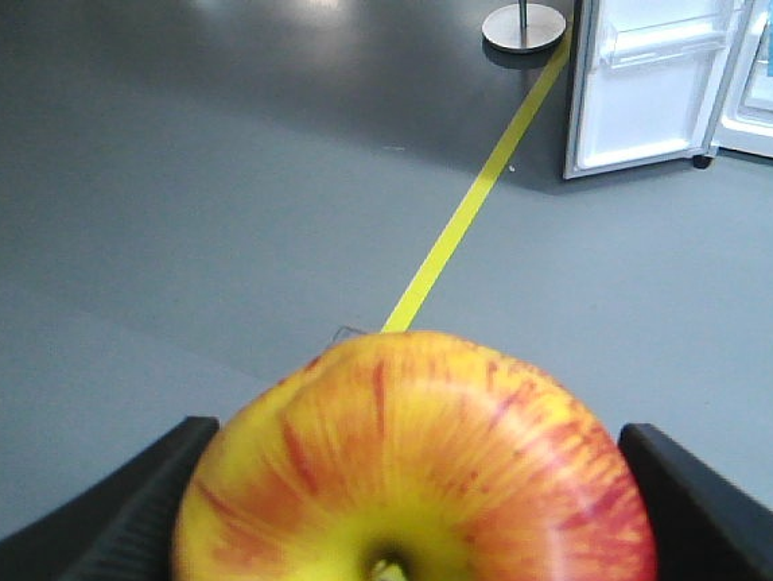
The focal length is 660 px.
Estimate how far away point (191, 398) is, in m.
1.48
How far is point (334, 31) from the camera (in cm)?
239.8
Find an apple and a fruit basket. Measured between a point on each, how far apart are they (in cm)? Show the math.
Apple: pixel (416, 492), depth ≈ 8.9 cm
Fruit basket: pixel (81, 578), depth ≈ 7.3 cm
Difference across the image ≈ 3.7 cm
Depth difference = 8.9 - 7.3 = 1.6 cm
Total distance = sqrt(difference across the image^2 + depth difference^2) = sqrt(3.7^2 + 1.6^2) = 4.0 cm
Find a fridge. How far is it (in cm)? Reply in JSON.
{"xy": [674, 80], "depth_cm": 152.6}
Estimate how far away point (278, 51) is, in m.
2.35
